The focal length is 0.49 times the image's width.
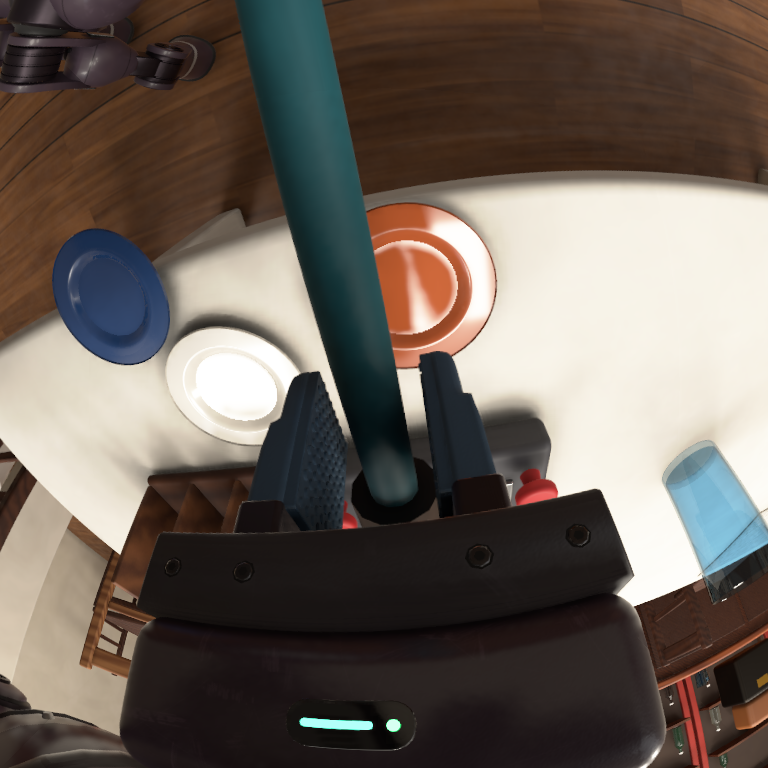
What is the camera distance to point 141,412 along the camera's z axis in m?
0.265

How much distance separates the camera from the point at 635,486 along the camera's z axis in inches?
13.61

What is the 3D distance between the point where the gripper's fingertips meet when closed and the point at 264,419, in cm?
15.5

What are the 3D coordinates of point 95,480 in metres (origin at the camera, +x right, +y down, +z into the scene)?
(-0.330, 0.110, 0.332)

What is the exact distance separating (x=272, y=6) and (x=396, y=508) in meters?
0.147

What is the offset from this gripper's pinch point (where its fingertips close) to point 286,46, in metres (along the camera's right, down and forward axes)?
(-0.017, -0.071, -0.082)

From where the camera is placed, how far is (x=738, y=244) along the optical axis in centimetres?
17.2

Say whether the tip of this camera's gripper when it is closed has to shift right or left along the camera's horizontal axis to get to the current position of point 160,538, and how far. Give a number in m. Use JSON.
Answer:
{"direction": "left", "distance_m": 0.049}

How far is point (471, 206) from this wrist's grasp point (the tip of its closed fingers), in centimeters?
11.8

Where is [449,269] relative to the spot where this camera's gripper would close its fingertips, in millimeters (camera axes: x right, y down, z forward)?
(37, -69, 63)

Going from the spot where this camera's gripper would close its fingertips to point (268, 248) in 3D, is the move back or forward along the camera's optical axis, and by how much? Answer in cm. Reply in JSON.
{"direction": "forward", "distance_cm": 5.8}

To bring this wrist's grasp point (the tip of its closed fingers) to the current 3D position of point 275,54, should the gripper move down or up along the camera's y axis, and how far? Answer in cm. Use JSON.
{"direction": "up", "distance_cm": 7.0}

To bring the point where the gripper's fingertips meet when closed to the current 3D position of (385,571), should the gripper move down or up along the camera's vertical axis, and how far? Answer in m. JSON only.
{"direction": "down", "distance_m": 0.024}

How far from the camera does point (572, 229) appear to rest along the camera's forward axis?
0.595 ft

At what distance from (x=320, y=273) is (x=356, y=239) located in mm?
11

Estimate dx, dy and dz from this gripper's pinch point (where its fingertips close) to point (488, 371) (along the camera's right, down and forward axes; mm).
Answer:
(71, -16, 112)

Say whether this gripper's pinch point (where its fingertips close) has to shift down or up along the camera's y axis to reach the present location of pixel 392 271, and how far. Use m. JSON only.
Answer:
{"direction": "up", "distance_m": 0.067}

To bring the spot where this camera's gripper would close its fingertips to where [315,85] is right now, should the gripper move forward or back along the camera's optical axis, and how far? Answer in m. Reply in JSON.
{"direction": "back", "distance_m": 0.076}

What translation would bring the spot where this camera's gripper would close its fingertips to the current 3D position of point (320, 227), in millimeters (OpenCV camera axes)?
(-12, -40, -59)
